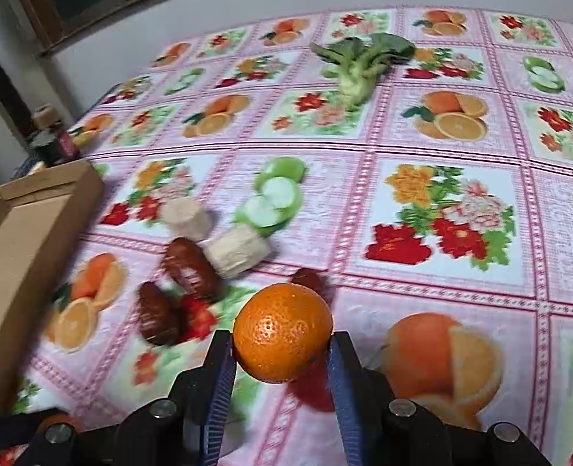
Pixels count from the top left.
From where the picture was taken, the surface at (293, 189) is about 10.3 inches away.
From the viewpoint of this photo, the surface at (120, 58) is 61.0 inches away.
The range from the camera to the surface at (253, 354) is 4.3 inches.
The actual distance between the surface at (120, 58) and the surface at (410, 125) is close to 70.2 inches.
